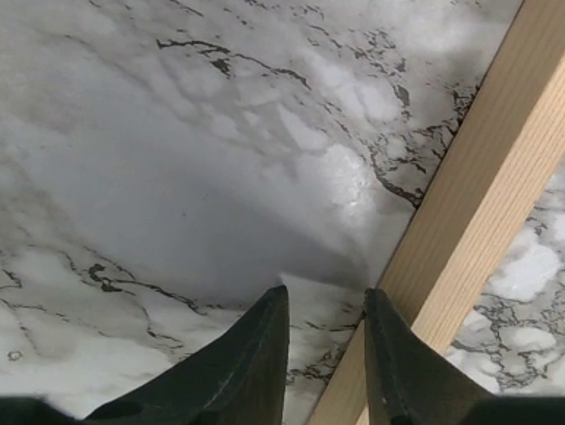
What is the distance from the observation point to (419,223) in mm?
143

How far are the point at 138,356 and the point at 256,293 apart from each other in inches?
1.37

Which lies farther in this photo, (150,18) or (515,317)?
(515,317)

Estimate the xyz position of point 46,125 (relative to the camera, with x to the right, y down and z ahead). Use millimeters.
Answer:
(-45, -17, 117)

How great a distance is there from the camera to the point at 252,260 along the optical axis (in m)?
0.144

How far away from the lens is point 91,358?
150mm

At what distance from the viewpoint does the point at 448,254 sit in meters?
0.130

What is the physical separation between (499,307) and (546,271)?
0.059ft

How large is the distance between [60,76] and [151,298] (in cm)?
5.6

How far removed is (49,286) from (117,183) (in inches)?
1.21

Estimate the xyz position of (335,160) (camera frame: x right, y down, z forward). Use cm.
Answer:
(1.3, -1.2, 13.3)

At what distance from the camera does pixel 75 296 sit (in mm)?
139

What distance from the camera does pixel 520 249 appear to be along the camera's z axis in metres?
0.162

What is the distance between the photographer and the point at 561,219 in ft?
0.520

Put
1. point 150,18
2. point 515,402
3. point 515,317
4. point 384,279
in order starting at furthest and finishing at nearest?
point 515,317 → point 384,279 → point 150,18 → point 515,402

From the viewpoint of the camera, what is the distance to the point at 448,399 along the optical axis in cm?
7.5

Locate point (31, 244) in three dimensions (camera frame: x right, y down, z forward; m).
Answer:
(-0.053, 0.007, 0.130)

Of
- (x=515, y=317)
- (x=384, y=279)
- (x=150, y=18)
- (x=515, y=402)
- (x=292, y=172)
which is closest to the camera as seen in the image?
(x=515, y=402)

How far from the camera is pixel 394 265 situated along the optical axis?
0.150m

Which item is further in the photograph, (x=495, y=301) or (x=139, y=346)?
(x=495, y=301)

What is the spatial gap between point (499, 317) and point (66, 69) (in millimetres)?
140

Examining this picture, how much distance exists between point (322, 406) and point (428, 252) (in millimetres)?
66
